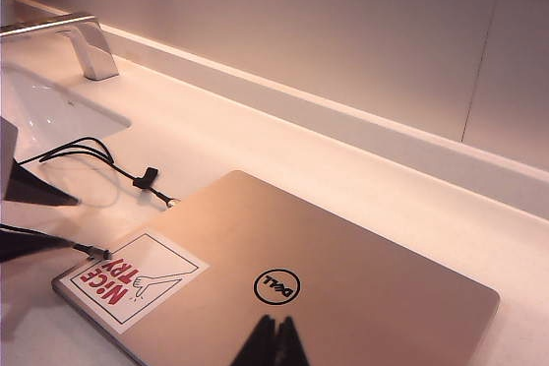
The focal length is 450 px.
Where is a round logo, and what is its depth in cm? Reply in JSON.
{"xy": [276, 286], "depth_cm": 39.0}
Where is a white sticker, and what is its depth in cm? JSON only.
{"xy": [150, 269], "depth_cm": 40.2}
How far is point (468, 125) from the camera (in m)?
0.54
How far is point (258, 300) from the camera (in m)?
0.38
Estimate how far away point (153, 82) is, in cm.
81.1
